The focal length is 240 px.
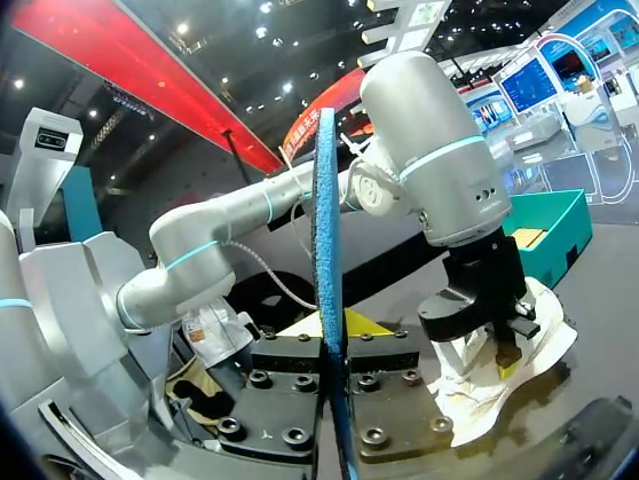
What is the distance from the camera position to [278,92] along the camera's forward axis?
557.0cm

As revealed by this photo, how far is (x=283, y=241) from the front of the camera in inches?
106.89

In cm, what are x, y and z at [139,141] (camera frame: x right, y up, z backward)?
(-468.0, 238.1, -456.9)

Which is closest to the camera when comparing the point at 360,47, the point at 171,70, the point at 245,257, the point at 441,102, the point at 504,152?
the point at 441,102

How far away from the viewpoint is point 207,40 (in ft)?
11.275

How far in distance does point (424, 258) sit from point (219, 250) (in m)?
2.645

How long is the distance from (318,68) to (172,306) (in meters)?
6.646

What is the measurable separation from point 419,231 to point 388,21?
18.663 feet

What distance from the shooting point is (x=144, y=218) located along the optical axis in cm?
564.9

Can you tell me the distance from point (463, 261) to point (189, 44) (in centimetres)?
593.4

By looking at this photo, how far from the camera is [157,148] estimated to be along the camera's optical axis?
5103mm

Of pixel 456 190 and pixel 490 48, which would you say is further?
pixel 490 48

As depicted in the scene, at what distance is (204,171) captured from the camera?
5.794 metres

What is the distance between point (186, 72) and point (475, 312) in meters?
6.042

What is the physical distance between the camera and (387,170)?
26.1cm

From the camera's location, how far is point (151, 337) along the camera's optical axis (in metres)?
0.454

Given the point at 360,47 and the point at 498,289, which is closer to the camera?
the point at 498,289

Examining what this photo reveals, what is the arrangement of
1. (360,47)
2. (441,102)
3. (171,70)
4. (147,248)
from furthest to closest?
1. (147,248)
2. (360,47)
3. (171,70)
4. (441,102)

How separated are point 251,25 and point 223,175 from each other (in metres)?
3.859

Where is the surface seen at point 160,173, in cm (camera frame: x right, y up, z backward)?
(-452.0, 177.0, -562.9)

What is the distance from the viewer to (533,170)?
3.636 metres

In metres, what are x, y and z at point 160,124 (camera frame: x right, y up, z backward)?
(-3.985, 2.738, -4.562)

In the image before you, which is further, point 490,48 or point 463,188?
point 490,48
